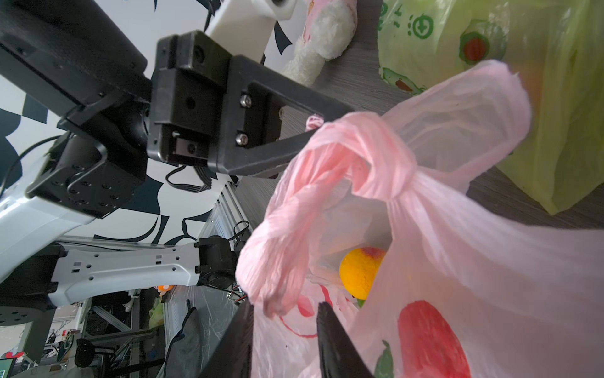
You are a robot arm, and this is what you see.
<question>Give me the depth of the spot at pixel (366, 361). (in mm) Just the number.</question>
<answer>125</answer>
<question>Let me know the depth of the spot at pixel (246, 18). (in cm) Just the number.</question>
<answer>14.2</answer>
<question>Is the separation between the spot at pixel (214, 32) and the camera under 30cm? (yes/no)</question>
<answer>yes</answer>
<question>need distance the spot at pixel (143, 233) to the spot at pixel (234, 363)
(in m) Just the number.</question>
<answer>0.762</answer>
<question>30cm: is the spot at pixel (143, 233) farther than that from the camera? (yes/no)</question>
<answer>yes</answer>
